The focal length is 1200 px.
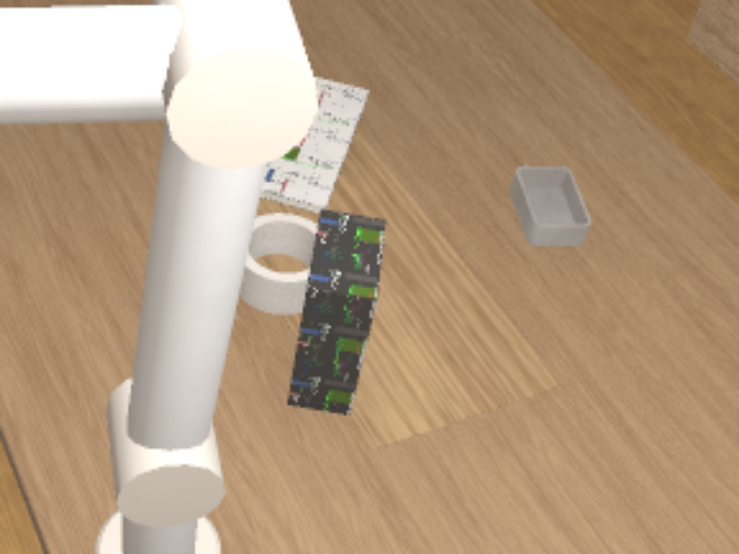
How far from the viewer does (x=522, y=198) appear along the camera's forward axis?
4.490 ft

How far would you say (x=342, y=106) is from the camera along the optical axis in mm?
1456

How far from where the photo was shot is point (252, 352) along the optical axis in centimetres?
117.6

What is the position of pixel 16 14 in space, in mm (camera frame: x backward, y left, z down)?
(-607, 181, -135)

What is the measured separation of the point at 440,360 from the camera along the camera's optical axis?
1208 millimetres

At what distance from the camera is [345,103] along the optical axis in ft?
4.792

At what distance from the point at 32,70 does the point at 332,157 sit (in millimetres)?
799

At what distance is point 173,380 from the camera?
774mm

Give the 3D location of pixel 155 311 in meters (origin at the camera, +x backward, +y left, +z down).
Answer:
(-0.739, 0.133, 0.021)

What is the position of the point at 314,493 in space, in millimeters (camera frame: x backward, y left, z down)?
(-1071, 49, 194)

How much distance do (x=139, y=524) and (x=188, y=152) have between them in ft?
1.250

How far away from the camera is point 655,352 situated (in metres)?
1.263

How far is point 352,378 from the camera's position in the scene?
1100mm

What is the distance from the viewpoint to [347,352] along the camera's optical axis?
1.076 m
